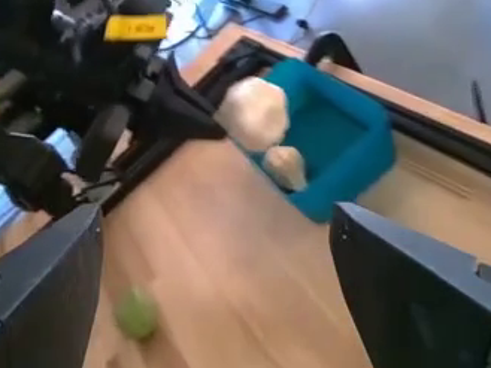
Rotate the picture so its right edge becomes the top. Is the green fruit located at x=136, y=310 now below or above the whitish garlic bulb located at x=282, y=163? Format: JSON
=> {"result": "below"}
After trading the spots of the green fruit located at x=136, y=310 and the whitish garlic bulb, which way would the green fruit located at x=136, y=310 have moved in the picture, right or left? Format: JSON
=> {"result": "right"}
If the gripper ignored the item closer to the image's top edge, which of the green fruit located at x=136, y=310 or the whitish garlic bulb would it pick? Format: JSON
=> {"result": "the green fruit"}
